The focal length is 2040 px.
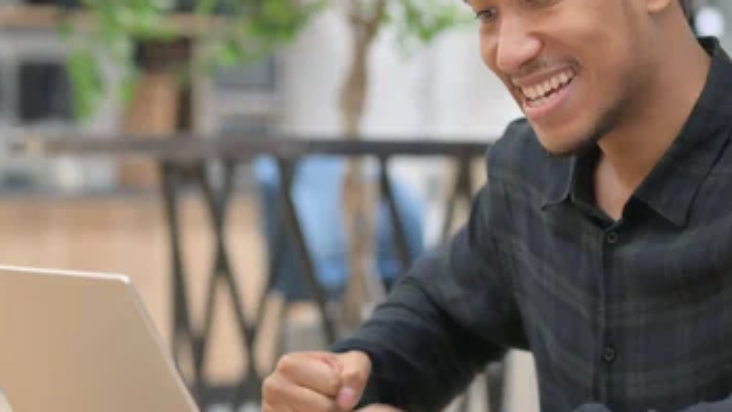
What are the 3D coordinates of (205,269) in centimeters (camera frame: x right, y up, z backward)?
(-65, -26, -820)

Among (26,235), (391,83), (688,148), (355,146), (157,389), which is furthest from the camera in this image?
(391,83)

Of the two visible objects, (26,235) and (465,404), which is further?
(26,235)

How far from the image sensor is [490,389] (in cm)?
398

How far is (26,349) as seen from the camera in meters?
1.54

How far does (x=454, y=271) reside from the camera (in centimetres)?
200

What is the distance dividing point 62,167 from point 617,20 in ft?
21.5

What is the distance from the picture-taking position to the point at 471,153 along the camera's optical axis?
3910 mm

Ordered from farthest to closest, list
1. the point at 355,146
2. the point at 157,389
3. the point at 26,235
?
the point at 26,235
the point at 355,146
the point at 157,389

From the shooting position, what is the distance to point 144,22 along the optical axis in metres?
6.05

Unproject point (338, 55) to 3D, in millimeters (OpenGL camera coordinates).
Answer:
(-124, 679, -9216)

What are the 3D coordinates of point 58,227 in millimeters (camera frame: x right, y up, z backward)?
(-1183, -81, -7794)

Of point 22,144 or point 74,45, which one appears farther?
point 74,45

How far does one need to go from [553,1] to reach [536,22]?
22 millimetres

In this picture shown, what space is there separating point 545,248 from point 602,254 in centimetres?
11

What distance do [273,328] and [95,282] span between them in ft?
23.6

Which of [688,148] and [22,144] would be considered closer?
[688,148]

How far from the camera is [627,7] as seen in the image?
1.70m

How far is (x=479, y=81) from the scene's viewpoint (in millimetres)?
9259

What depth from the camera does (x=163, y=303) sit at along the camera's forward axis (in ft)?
26.8

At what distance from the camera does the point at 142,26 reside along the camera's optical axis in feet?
20.0

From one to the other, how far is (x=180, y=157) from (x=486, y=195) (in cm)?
196

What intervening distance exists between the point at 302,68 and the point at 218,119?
525 millimetres
